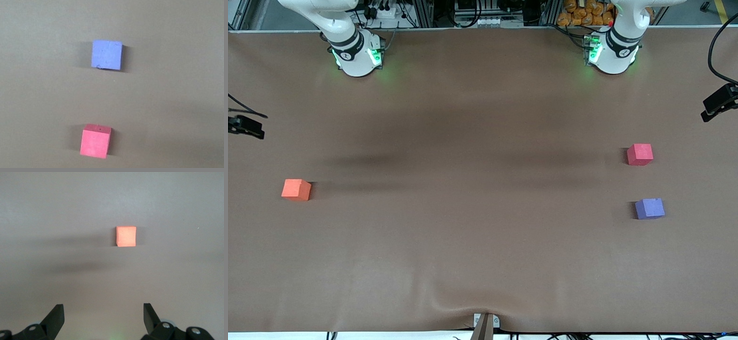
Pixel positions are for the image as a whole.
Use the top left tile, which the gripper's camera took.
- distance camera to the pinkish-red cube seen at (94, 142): 57 cm
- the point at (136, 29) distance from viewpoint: 61 cm
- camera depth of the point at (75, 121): 63 cm
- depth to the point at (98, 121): 63 cm
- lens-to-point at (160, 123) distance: 62 cm
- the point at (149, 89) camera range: 62 cm
